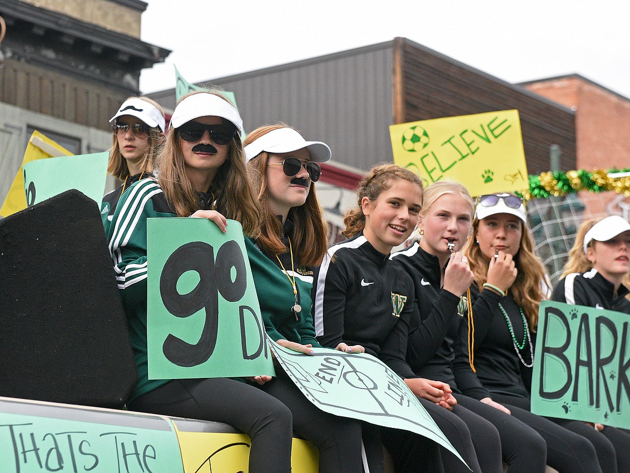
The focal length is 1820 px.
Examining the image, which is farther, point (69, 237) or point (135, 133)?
point (135, 133)

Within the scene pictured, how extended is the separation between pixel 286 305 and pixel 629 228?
5.34m

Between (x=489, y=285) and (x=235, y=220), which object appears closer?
(x=235, y=220)

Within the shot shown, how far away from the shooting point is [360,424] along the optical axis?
703 centimetres

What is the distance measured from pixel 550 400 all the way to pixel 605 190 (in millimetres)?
9358

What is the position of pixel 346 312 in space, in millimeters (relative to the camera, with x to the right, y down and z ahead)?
(150, 365, 8781)

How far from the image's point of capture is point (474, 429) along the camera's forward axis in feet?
28.5

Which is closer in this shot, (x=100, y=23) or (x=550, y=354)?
(x=550, y=354)

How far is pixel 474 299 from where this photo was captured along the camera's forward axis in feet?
35.1

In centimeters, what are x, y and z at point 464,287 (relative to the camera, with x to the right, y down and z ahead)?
(77, 26, 937)

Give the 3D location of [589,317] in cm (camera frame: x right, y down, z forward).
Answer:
(161, 48, 1071)

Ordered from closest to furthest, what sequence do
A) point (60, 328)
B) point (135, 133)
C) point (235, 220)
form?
point (60, 328) < point (235, 220) < point (135, 133)

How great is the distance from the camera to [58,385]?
5.90 meters

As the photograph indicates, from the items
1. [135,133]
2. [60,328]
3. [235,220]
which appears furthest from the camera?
[135,133]

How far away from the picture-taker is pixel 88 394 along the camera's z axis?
19.6 feet

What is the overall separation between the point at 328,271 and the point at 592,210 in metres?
26.9

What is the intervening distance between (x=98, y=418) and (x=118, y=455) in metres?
0.13

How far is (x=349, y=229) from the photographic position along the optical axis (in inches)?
391

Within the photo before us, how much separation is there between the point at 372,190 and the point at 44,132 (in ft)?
69.9

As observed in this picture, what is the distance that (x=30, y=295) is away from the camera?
5884 millimetres

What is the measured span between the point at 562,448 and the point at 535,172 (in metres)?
39.8

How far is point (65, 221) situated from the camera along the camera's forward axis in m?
6.06

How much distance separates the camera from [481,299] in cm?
1049
